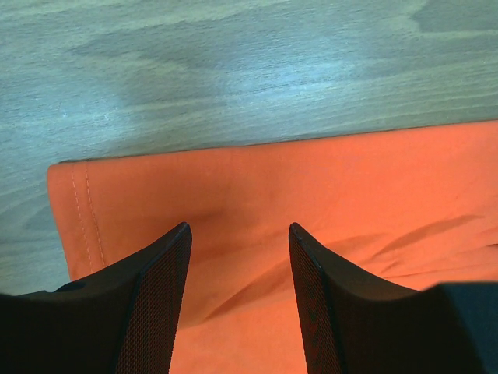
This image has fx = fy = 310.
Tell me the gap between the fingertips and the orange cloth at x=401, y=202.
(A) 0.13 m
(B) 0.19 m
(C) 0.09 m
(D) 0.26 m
A
